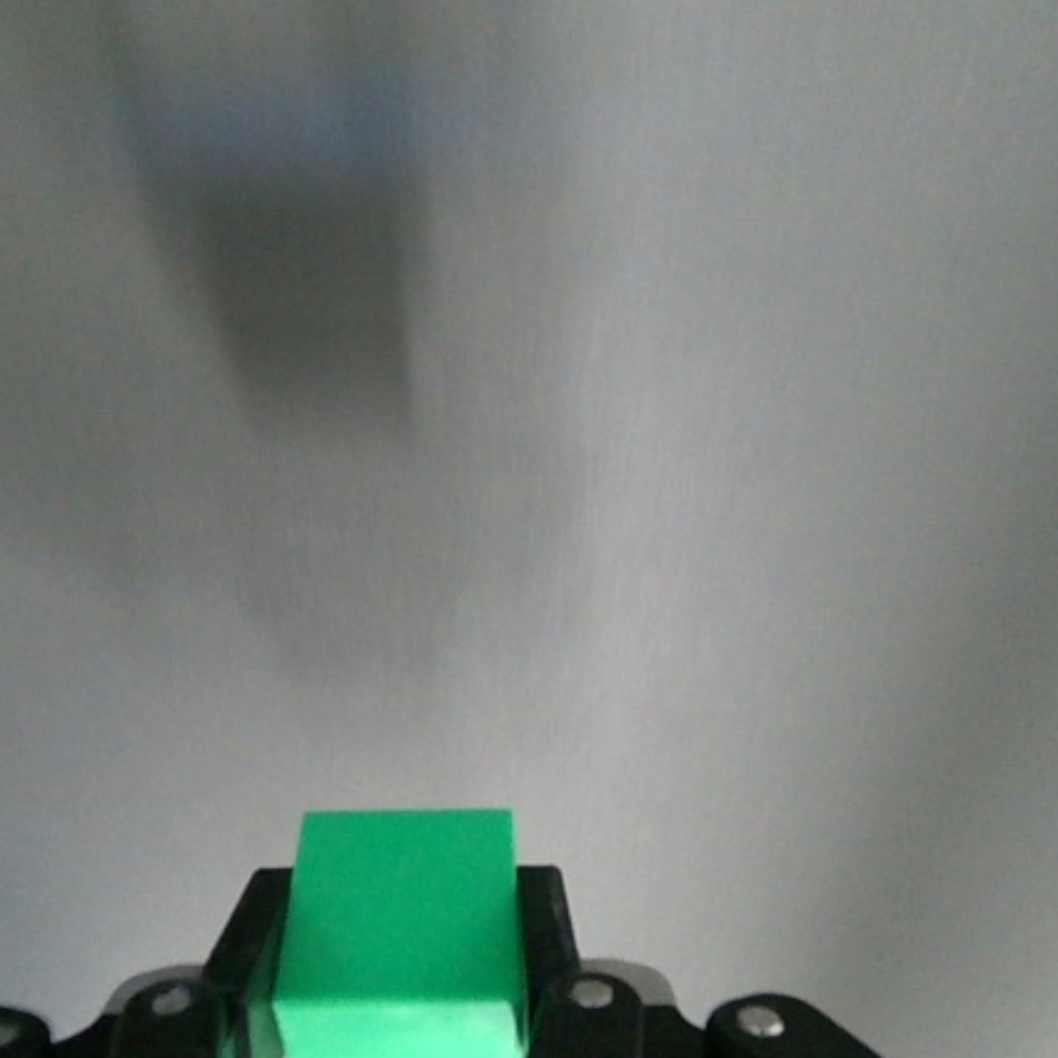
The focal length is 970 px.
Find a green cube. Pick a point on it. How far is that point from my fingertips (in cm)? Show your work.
Where the fingertips would meet: pixel (408, 965), depth ≈ 16.4 cm
Green cube: pixel (397, 994), depth ≈ 12.7 cm
Ahead = object depth - fingertip depth = 12.7 - 16.4 = -3.7 cm
Right of the fingertips ≈ 0.1 cm
Down from the fingertips ≈ -1.0 cm
Distance = √(ahead² + right² + down²) = √((-3.7)² + 0.1² + (-1.0)²) = 3.8 cm
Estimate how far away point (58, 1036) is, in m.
0.386
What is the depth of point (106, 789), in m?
0.293
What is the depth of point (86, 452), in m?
0.221
